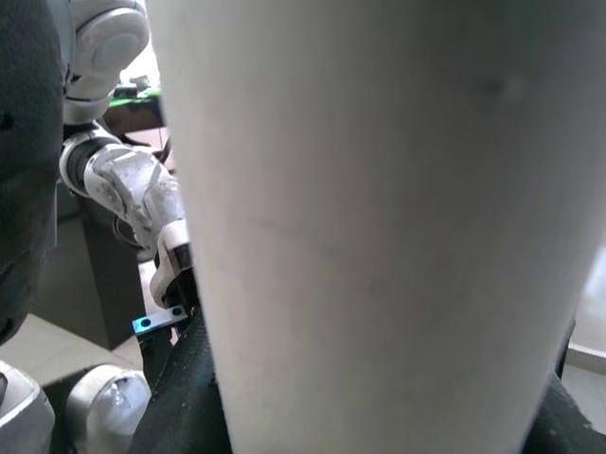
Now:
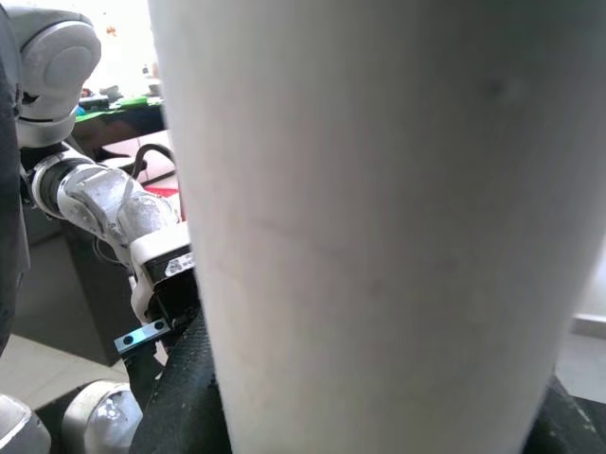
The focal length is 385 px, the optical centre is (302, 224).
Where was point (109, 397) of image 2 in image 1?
[115, 382]
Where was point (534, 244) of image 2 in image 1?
out of view
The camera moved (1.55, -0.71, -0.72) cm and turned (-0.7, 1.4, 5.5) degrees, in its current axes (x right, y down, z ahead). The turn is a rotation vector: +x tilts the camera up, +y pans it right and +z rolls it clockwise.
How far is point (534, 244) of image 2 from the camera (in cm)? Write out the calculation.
Match in image 1: out of view, so can't triangulate
Depth ≈ 4.8 cm
